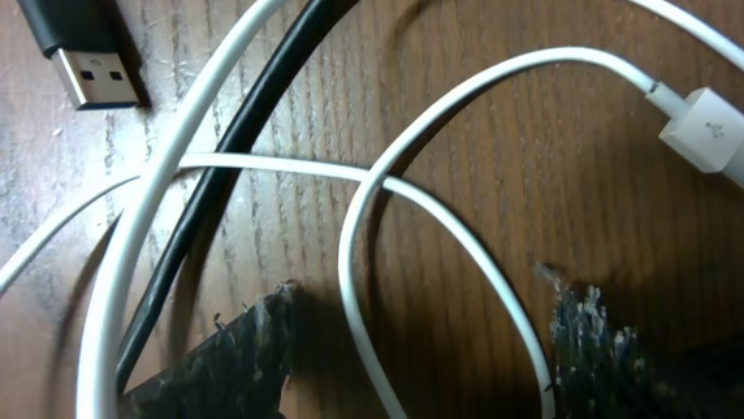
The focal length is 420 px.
To come in line with the gripper, the black plastic USB plug at (78, 47) has to travel across the image to the right.
Carrying the white plastic USB plug at (725, 146) to the black plastic USB plug at (78, 47) means a horizontal move to the left in the frame.
best vertical move in the frame to get away from the white plastic USB plug at (725, 146): down
For the black plastic USB plug at (78, 47) versus the white plastic USB plug at (725, 146) in the camera frame, the vertical direction is up.
